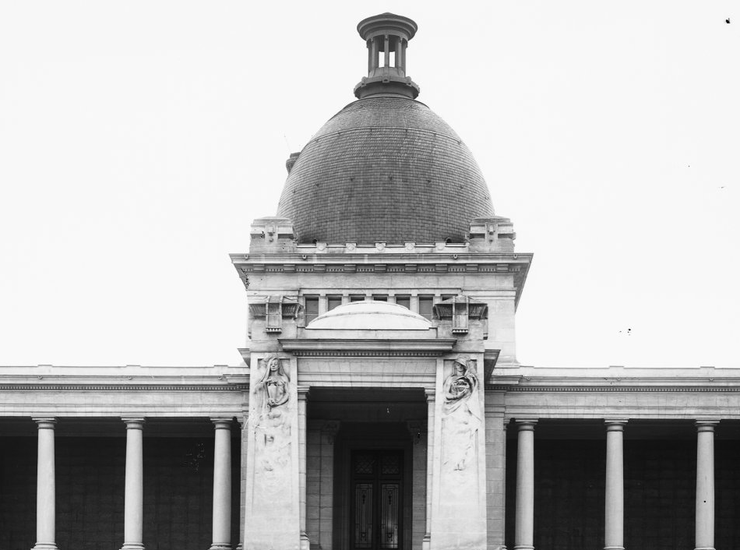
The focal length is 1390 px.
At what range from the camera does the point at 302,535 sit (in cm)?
3975

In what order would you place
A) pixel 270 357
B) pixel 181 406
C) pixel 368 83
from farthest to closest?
pixel 368 83, pixel 181 406, pixel 270 357

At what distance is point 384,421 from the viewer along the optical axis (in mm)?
46832

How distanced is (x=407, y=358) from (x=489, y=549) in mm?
9920

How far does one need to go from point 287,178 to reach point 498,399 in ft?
47.0

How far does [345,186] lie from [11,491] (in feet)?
56.4

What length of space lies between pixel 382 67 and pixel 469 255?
10.8 metres

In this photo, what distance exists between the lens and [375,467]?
48195mm

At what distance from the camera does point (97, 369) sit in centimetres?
4832

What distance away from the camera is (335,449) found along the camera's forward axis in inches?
1863

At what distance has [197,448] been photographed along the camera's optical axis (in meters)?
52.2

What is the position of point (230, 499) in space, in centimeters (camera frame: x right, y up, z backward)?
(-482, -774, -4778)

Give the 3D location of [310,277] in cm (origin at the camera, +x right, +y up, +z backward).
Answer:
(-220, -10, -5158)

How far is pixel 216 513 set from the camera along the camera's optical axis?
155ft

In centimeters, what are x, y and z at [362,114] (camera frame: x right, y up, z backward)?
(-29, 639, -5582)

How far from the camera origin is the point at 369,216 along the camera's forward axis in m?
52.8

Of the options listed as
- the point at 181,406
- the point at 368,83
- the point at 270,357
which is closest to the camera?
the point at 270,357

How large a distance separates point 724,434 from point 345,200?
16.6 metres

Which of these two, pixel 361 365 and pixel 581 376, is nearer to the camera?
pixel 361 365

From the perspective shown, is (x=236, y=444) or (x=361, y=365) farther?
(x=236, y=444)

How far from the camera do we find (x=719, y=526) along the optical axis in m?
51.6

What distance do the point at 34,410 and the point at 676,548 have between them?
23907mm

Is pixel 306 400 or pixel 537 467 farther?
pixel 537 467
